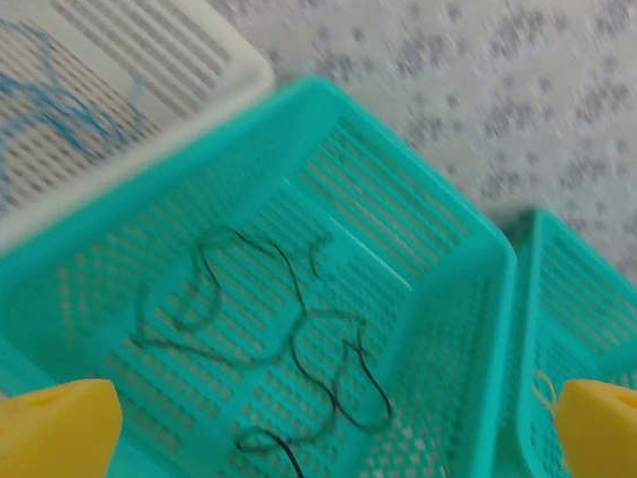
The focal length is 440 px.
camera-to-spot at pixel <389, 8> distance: 39.2 centimetres
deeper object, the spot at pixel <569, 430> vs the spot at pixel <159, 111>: the spot at pixel <159, 111>
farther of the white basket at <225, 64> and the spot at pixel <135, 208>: the white basket at <225, 64>
